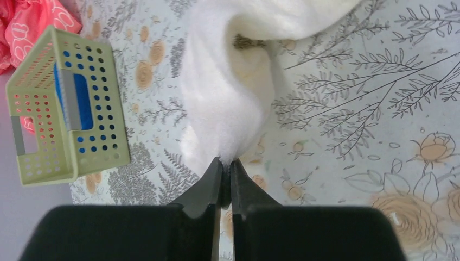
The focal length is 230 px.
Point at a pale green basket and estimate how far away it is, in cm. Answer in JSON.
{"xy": [77, 152], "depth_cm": 29.9}
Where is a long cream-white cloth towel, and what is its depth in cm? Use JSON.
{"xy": [227, 88], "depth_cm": 15.0}
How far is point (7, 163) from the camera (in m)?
0.509
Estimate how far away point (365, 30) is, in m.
0.165
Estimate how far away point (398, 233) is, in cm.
16.4
